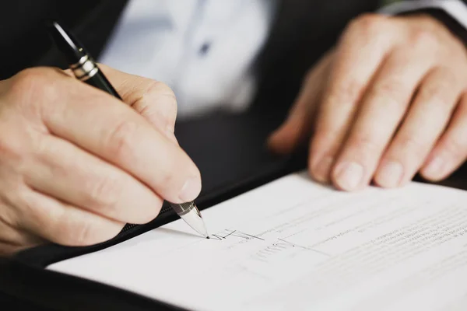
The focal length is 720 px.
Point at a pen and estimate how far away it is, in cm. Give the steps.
Position in the image: (101, 82)
Edges: (51, 21), (205, 235)
Size in the image = sqrt((205 - 51)^2 + (235 - 21)^2) = 264 px
Actual size: about 12.0 cm
Distance = focal length * actual size / size in the image = 720 * 12.0 / 264 = 32.7 cm
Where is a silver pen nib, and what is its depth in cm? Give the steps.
Position in the image: (191, 216)
Edges: (174, 203), (208, 235)
Size in the image = sqrt((208 - 174)^2 + (235 - 203)^2) = 47 px
Actual size: about 2.3 cm
Distance = focal length * actual size / size in the image = 720 * 2.3 / 47 = 35.2 cm
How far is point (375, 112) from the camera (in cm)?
44.1
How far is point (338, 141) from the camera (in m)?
0.45
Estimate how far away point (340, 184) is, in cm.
41.0
